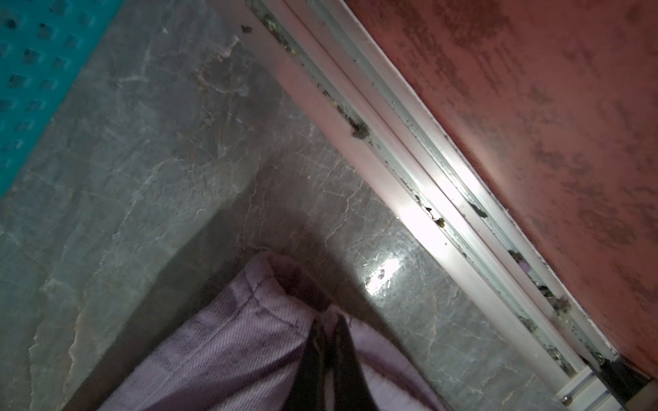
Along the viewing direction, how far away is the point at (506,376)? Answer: About 18 cm
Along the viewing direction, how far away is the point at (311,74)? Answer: About 15 cm
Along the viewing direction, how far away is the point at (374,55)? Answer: About 17 cm
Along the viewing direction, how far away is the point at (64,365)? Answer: About 15 cm
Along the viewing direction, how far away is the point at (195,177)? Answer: About 13 cm
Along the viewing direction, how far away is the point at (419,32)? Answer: About 14 cm
